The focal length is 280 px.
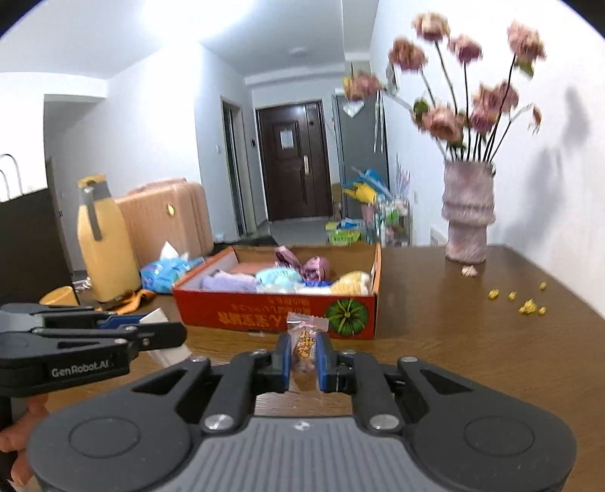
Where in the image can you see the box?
(280, 314)

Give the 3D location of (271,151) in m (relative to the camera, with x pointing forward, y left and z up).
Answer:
(4.718, 0.582, 2.178)

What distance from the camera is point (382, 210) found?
208.0cm

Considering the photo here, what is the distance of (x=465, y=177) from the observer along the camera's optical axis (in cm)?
51.4

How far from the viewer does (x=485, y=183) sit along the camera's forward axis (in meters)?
0.50

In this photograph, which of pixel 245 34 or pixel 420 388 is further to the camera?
pixel 245 34

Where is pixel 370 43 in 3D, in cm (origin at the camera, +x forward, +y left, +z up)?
(252.5, -82.0, 281.5)

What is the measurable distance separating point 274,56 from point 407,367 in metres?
4.47

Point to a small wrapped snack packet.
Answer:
(305, 346)

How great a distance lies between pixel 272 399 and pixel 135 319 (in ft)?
0.59

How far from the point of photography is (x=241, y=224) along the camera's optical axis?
406.0cm

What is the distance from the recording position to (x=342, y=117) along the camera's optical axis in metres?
2.78

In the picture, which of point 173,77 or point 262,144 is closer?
point 173,77

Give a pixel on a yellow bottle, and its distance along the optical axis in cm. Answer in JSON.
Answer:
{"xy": [104, 246], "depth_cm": 54.5}

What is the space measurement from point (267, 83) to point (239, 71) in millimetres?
646

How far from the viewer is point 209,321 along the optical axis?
43.8 cm

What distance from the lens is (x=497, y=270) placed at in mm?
529

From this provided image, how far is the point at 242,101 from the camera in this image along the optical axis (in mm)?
3907

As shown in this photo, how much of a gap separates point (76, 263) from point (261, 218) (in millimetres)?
3327

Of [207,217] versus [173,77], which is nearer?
[207,217]
